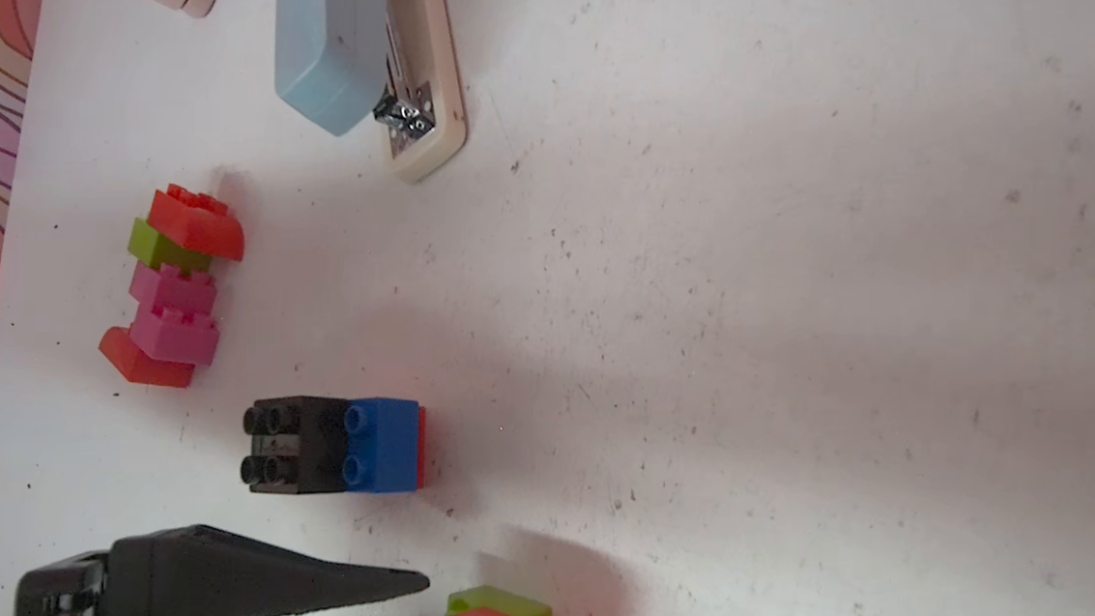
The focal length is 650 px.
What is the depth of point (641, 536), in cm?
21.2
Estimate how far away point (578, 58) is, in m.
0.247
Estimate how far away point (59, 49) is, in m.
0.578
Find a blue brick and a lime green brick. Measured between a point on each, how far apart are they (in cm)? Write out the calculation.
Blue brick: at (382, 421), depth: about 23.3 cm
Lime green brick: at (485, 598), depth: about 23.4 cm
Difference across the image: about 7.0 cm
Depth difference = 23.4 - 23.3 = 0.1 cm
Total distance = sqrt(difference across the image^2 + depth difference^2) = sqrt(7.0^2 + 0.1^2) = 7.0 cm
